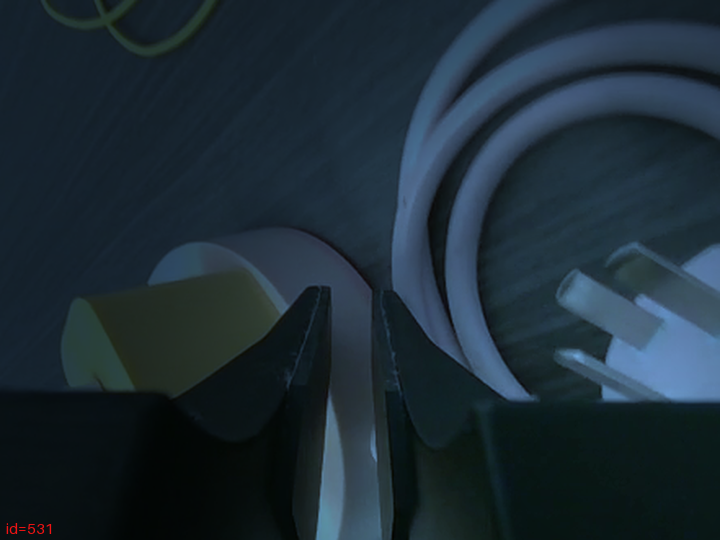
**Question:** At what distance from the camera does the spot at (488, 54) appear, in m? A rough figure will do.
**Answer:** 0.14 metres

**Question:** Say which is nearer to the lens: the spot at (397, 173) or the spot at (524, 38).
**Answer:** the spot at (524, 38)

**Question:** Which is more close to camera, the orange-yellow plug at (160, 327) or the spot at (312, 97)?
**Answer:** the orange-yellow plug at (160, 327)

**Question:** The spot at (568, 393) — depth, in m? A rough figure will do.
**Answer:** 0.14 metres

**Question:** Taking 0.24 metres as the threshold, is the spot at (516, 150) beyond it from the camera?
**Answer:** no

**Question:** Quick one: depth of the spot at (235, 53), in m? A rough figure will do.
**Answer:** 0.20 metres

